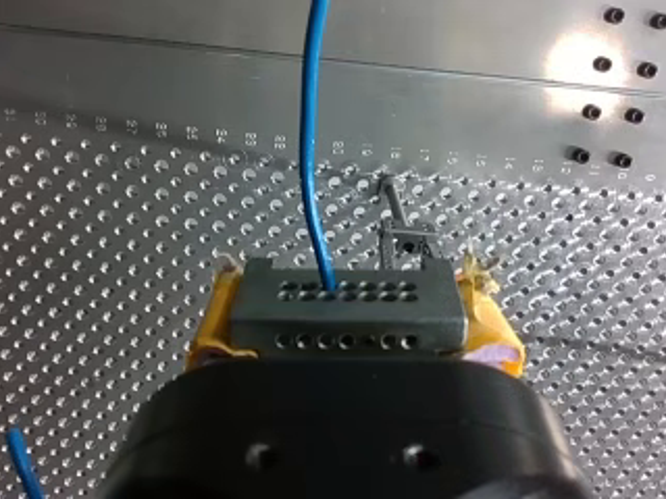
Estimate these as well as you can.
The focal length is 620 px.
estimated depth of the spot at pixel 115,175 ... 0.44 meters
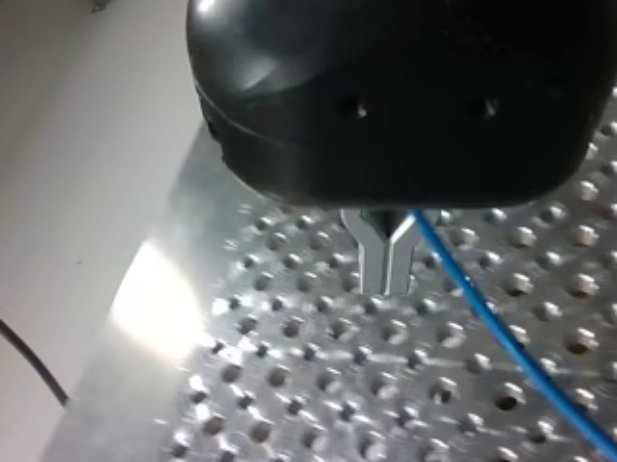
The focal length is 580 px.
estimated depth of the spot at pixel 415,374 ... 0.19 meters
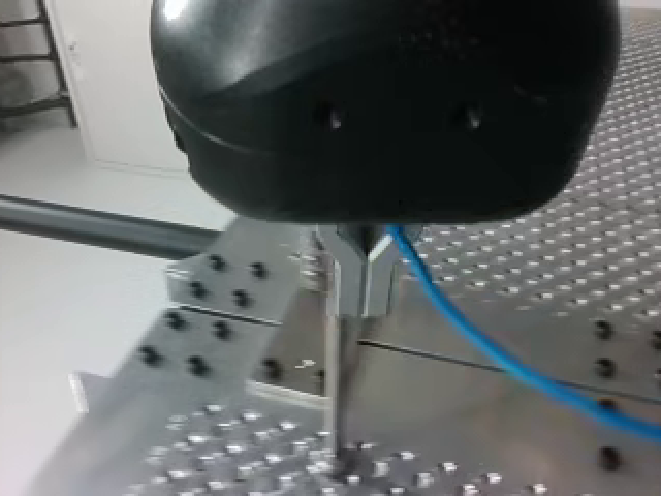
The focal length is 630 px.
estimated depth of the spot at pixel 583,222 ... 0.46 meters
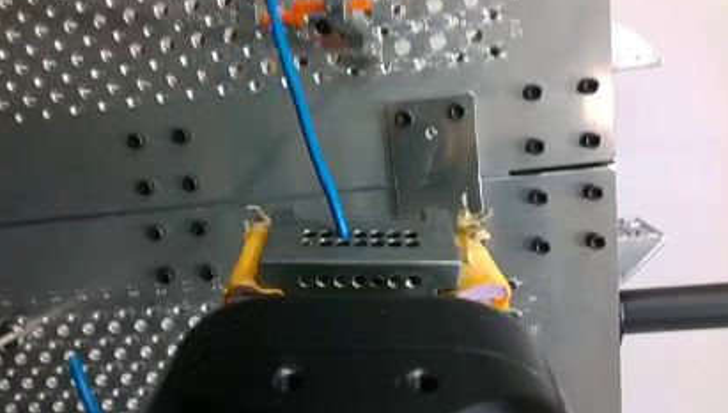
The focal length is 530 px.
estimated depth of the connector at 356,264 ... 0.11 meters
